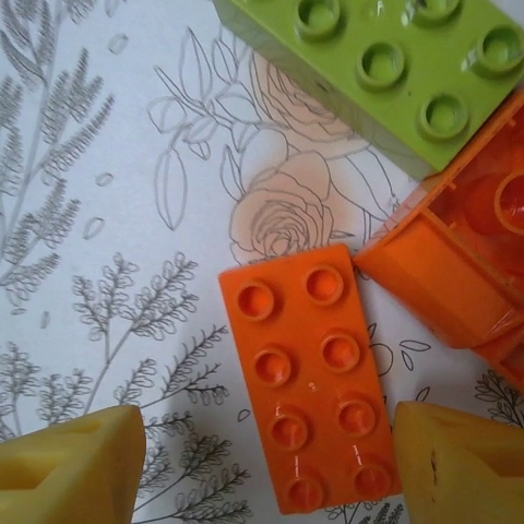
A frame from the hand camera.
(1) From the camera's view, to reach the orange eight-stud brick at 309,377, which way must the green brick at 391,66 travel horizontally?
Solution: left
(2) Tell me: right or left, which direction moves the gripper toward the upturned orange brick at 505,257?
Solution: right
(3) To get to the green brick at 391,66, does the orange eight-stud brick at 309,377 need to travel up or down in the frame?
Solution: up
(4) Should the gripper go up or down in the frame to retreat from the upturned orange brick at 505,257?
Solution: down
